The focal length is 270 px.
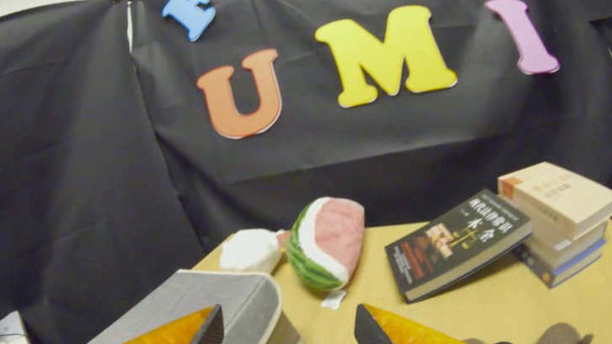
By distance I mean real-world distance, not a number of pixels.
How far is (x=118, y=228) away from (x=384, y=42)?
3.973ft

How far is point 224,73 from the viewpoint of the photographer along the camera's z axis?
88.8cm

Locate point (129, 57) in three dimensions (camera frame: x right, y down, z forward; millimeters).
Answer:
(-830, -648, 971)

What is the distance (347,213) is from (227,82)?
2.225ft

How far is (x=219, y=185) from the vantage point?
3.268 ft

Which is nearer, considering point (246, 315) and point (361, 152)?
point (246, 315)

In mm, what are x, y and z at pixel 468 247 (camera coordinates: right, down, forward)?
(283, 145, 388)

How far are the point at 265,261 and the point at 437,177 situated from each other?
541mm

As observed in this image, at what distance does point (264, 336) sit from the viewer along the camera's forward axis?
267 millimetres

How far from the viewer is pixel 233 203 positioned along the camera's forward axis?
3.310ft

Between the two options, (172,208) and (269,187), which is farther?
(172,208)

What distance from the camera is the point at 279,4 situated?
75.0cm

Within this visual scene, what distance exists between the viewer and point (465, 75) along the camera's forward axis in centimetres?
62.9

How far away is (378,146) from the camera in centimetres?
76.2

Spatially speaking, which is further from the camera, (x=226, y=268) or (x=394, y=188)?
(x=394, y=188)

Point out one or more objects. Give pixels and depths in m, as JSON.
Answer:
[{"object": "box", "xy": [248, 325], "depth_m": 0.257}, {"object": "plush watermelon slice", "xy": [327, 241], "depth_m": 0.493}, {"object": "dark book", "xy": [456, 242], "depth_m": 0.420}]

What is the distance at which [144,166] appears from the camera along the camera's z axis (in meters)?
1.003

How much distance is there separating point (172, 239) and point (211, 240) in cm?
17.6
